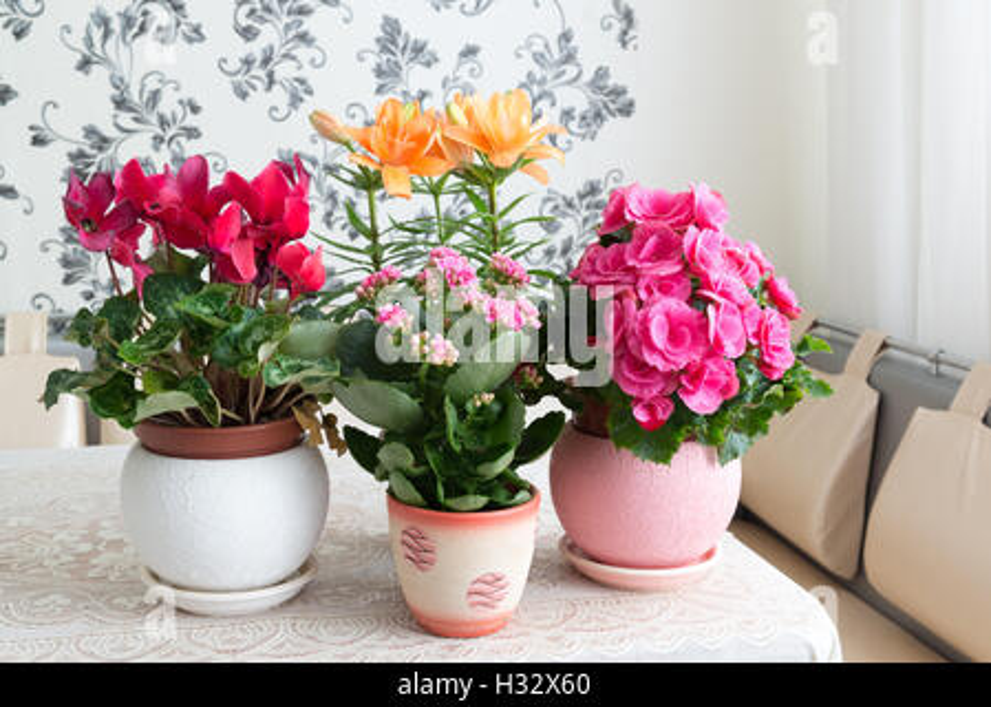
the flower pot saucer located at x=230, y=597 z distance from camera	1.26 metres
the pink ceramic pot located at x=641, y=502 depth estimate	1.31 metres
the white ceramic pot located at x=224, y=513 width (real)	0.17 metres
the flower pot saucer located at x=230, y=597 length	0.14 metres
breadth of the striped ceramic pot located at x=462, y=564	0.11 metres
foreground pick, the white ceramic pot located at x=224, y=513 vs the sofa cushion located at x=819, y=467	The white ceramic pot
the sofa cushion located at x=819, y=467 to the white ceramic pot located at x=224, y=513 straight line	1.35 metres
